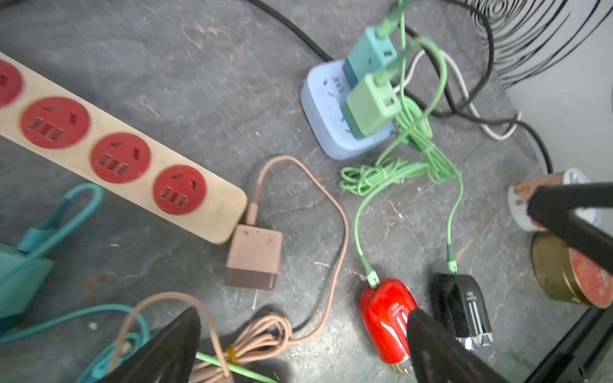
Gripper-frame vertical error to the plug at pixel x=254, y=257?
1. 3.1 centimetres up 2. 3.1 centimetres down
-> 2. 3.1 centimetres down
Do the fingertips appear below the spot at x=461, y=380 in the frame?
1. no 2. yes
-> 1. no
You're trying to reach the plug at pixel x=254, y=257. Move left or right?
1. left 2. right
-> 1. left
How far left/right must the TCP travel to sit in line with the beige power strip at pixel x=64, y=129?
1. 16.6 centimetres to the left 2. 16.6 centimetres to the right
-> 1. 16.6 centimetres to the left
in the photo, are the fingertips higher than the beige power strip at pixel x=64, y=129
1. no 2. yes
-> 1. no
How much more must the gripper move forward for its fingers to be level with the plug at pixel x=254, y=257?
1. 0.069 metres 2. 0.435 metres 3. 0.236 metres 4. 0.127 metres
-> 1. 0.069 metres
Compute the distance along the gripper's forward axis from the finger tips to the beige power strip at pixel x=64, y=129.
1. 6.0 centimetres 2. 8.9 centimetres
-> 2. 8.9 centimetres
